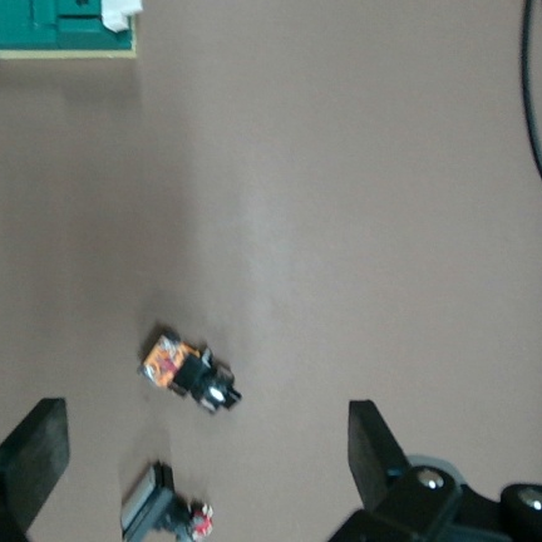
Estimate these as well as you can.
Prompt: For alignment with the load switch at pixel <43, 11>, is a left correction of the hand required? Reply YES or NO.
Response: YES.

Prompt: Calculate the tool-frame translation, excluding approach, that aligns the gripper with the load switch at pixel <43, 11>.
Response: Left by 126 millimetres and up by 201 millimetres.

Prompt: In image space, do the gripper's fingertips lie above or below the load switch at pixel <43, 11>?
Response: Below.

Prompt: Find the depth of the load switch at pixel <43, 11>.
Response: ~339 millimetres.

